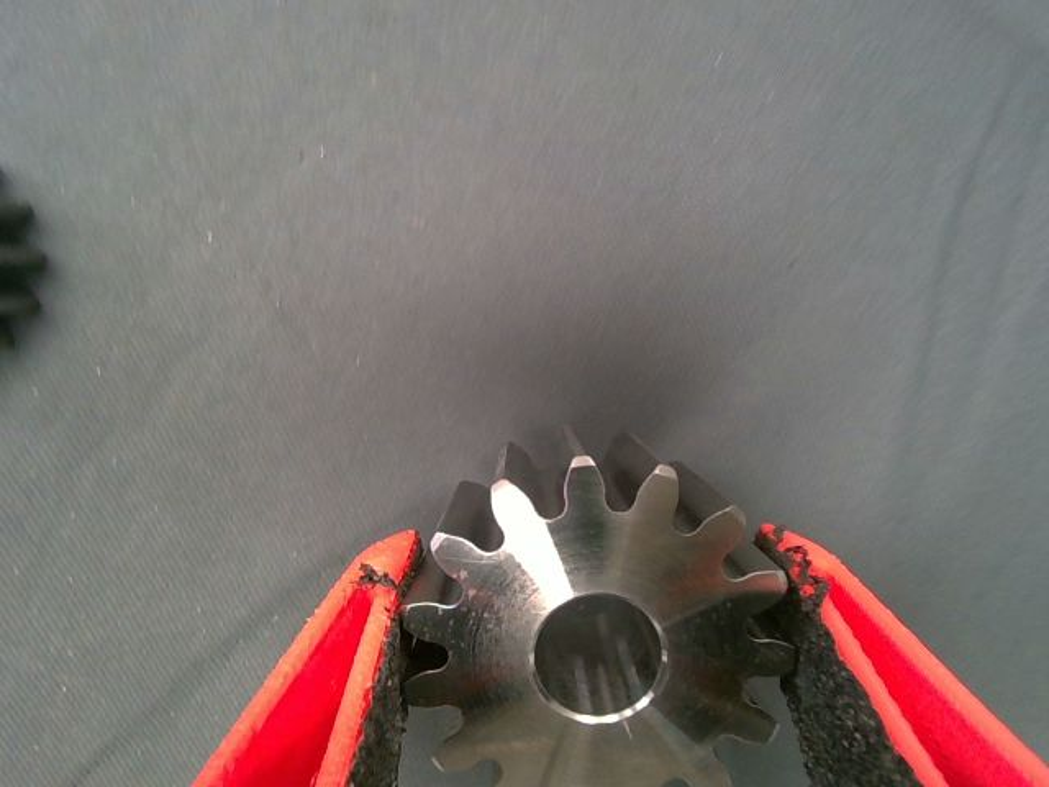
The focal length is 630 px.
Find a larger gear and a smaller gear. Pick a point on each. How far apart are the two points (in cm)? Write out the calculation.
Larger gear: at (599, 643), depth ~ 7.7 cm
Smaller gear: at (23, 261), depth ~ 11.0 cm
Offset across the image ~ 11.2 cm
Depth offset = 11.0 - 7.7 = 3.3 cm
Distance = sqrt(offset across the image**2 + depth offset**2) = sqrt(11.2**2 + 3.3**2) = 11.7 cm
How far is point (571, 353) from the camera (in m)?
0.130
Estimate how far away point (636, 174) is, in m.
0.128
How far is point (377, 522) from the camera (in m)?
0.128
